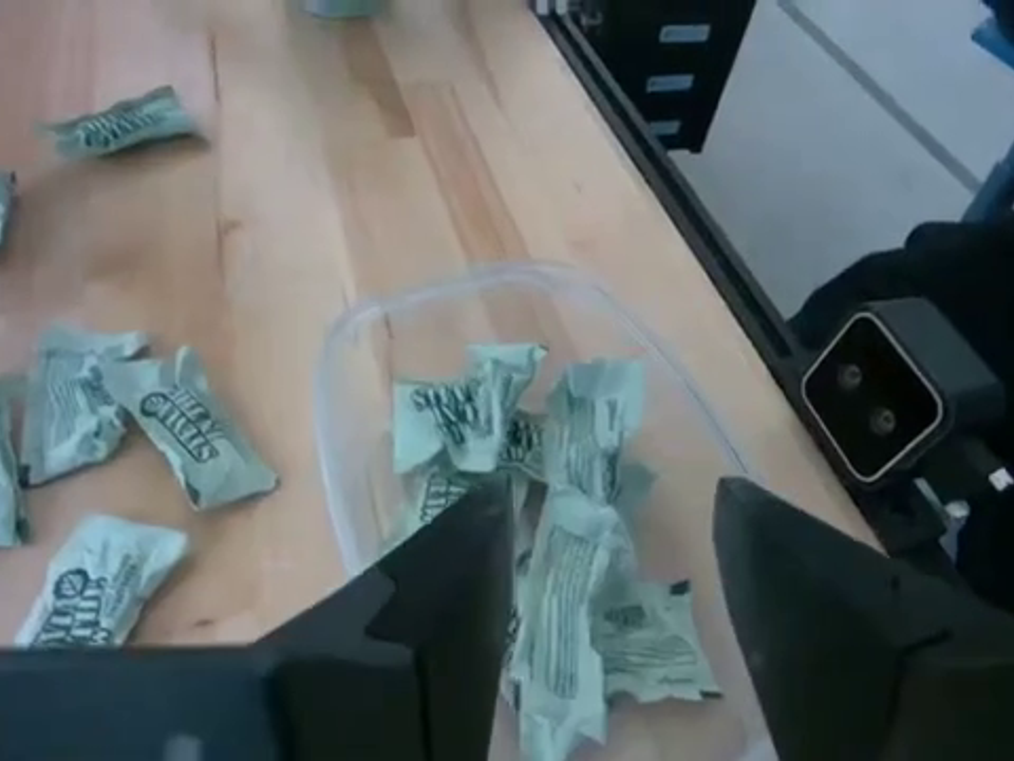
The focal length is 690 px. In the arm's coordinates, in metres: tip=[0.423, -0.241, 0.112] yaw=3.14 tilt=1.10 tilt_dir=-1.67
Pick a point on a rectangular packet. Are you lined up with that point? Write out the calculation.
Rectangular packet: pixel (115, 561)
Going straight down, the gripper lands at: (540, 677)
Offset right in the image ≈ -0.110 m
Offset up in the image ≈ 0.026 m
Image right, in the arm's axes = (cos(yaw), sin(yaw)) = (cos(3.14), sin(3.14)) = (-1.000, 0.002)
Image up, in the arm's axes = (-sin(yaw), cos(yaw)) = (-0.002, -1.000)
Move = offset right × image right + offset up × image up = -0.110 × (-1.000, 0.002) + 0.026 × (-0.002, -1.000) = (0.110, -0.026) m
Target = tip + move = (0.423, -0.241) + (0.110, -0.026) = (0.533, -0.267) m
Distance to move = √(0.110² + (-0.026)²) = 0.113 m
Lined up (within 0.02 m)? 0.113 ≥ 0.02, so no
